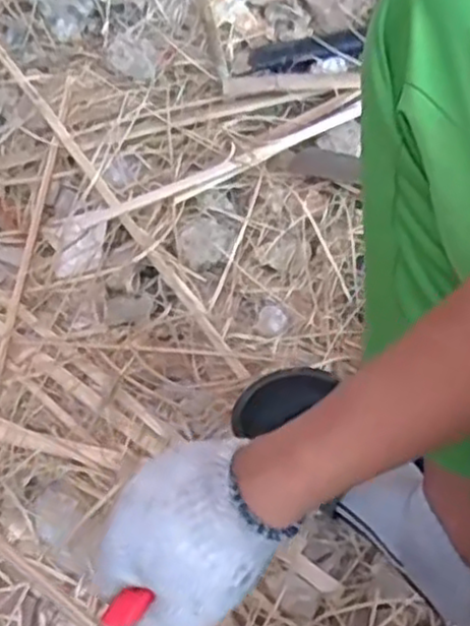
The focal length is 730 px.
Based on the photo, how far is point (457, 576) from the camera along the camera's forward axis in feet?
1.977

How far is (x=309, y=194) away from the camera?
2.772ft

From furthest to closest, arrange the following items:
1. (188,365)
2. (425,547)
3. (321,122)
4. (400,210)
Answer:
1. (321,122)
2. (188,365)
3. (425,547)
4. (400,210)

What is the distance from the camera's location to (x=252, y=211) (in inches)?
33.58

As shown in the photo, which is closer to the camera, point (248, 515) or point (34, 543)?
point (248, 515)

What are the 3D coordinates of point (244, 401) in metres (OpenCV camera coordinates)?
(0.010, 0.087, 0.716)

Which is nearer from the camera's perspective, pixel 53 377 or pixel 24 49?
pixel 53 377

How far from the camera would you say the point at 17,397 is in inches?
31.41

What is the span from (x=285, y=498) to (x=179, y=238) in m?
0.501

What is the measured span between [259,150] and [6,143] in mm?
323

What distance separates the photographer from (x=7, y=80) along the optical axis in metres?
0.965

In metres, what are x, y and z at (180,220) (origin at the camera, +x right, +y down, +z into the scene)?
(-0.062, -0.108, 0.854)

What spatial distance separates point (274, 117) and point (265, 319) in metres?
0.263

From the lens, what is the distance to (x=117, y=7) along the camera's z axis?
1.016 metres

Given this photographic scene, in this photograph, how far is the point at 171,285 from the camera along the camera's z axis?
825mm

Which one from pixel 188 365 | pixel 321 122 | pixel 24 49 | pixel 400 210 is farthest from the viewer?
pixel 24 49

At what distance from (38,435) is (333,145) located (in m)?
0.461

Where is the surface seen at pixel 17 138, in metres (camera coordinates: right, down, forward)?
(-0.267, -0.215, 0.927)

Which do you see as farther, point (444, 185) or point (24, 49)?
point (24, 49)

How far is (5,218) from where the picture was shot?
0.896 m

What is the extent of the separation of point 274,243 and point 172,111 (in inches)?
8.49

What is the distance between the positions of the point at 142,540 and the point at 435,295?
0.841 ft

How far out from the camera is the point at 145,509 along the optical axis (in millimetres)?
419
